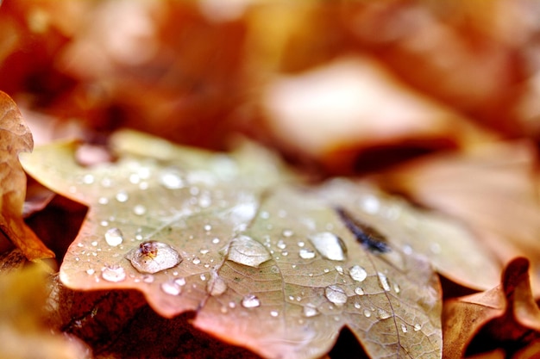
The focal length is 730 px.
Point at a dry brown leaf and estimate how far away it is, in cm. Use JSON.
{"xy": [359, 116], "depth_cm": 16.2}
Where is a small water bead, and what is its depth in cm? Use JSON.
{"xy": [153, 256], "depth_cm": 8.3}
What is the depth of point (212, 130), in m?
0.166
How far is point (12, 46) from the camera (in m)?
0.108
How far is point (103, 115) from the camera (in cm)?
14.1
